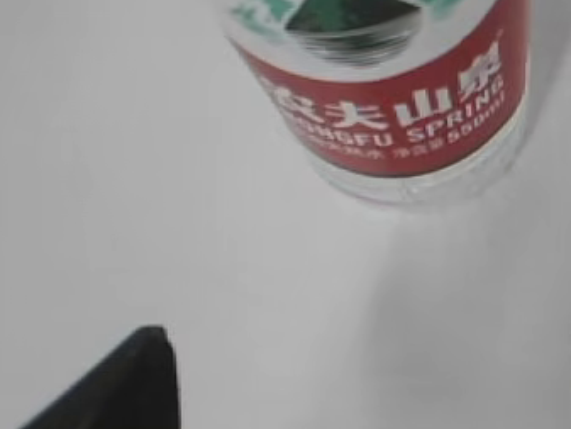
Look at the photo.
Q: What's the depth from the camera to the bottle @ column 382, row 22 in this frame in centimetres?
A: 13.5 cm
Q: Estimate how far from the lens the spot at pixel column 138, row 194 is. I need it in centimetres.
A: 25.5 cm
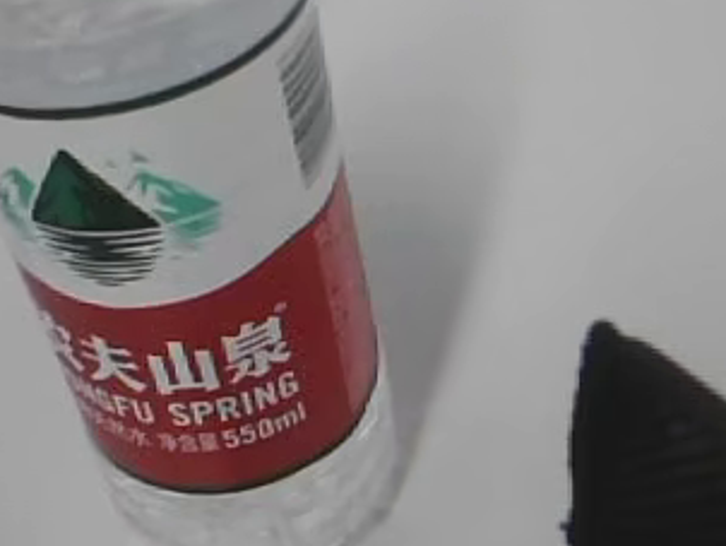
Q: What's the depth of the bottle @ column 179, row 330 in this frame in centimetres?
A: 19.5 cm
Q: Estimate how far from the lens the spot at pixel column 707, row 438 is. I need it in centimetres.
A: 9.5 cm
